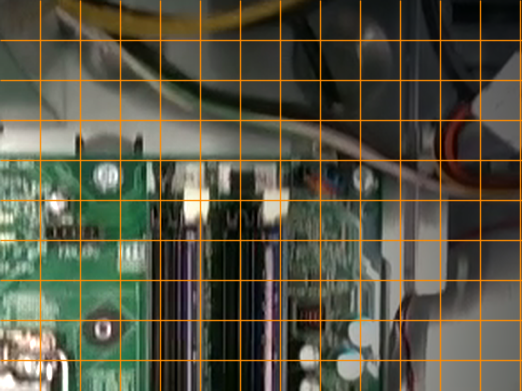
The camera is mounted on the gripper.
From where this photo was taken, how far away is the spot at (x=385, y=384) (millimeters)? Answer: Roughly 209 millimeters.
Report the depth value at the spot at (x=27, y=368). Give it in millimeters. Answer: About 190 millimeters.
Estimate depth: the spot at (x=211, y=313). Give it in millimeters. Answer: Estimated at 197 millimeters.
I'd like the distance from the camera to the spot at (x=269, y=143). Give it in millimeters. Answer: Depth: 213 millimeters.
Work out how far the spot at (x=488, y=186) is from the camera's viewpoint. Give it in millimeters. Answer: About 194 millimeters from the camera.
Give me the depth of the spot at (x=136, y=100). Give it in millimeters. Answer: Maybe 213 millimeters.
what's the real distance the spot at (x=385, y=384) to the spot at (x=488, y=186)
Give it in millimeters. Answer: My estimate is 63 millimeters.
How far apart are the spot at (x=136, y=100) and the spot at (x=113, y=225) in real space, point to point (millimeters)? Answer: The distance is about 39 millimeters.
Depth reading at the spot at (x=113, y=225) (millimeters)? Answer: Roughly 199 millimeters.
